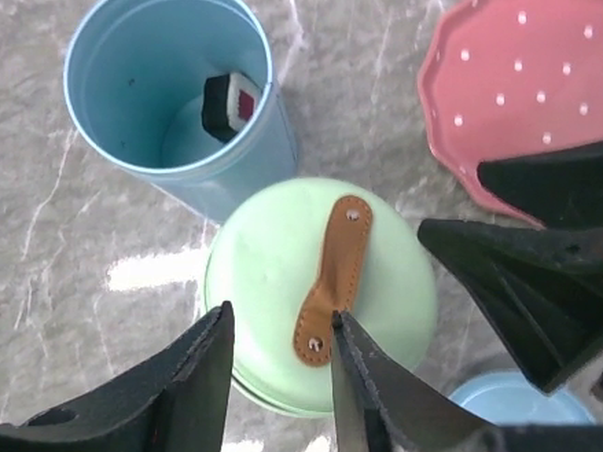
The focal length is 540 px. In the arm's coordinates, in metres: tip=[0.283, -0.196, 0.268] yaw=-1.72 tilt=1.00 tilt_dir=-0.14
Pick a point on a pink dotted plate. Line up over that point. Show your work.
Pink dotted plate: at (556, 57)
Spot straight below the gripper: (293, 319)
Gap right in the image ≈ 0.188 m
Gap up in the image ≈ 0.197 m
Image right, in the arm's axes = (cos(yaw), sin(yaw)) = (cos(-1.72), sin(-1.72)) = (-0.149, -0.989)
Image up, in the arm's axes = (-sin(yaw), cos(yaw)) = (0.989, -0.149)
Move = gap right · image right + gap up · image up = 0.188 · (-0.149, -0.989) + 0.197 · (0.989, -0.149) = (0.167, -0.215) m
Goal = tip + move = (0.283, -0.196) + (0.167, -0.215) = (0.450, -0.411) m
Distance to move = √(0.167² + (-0.215)²) = 0.272 m
Lined up to begin with (within 0.02 m)? 0.272 ≥ 0.02, so no
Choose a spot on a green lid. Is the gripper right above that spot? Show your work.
Green lid: at (264, 260)
Spot straight below the gripper: (293, 319)
Gap right in the image ≈ -0.014 m
Gap up in the image ≈ 0.025 m
Image right, in the arm's axes = (cos(yaw), sin(yaw)) = (cos(-1.72), sin(-1.72)) = (-0.149, -0.989)
Image up, in the arm's axes = (-sin(yaw), cos(yaw)) = (0.989, -0.149)
Move = gap right · image right + gap up · image up = -0.014 · (-0.149, -0.989) + 0.025 · (0.989, -0.149) = (0.027, 0.010) m
Goal = tip + move = (0.283, -0.196) + (0.027, 0.010) = (0.310, -0.186) m
Distance to move = √(0.027² + 0.010²) = 0.029 m
Lined up (within 0.02 m)? 0.029 ≥ 0.02, so no
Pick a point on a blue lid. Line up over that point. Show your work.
Blue lid: at (502, 397)
Spot straight below the gripper: (293, 319)
Gap right in the image ≈ 0.141 m
Gap up in the image ≈ -0.055 m
Image right, in the arm's axes = (cos(yaw), sin(yaw)) = (cos(-1.72), sin(-1.72)) = (-0.149, -0.989)
Image up, in the arm's axes = (-sin(yaw), cos(yaw)) = (0.989, -0.149)
Move = gap right · image right + gap up · image up = 0.141 · (-0.149, -0.989) + (-0.055) · (0.989, -0.149) = (-0.075, -0.131) m
Goal = tip + move = (0.283, -0.196) + (-0.075, -0.131) = (0.208, -0.327) m
Distance to move = √((-0.075)² + (-0.131)²) = 0.151 m
Lined up to begin with (within 0.02 m)? 0.151 ≥ 0.02, so no
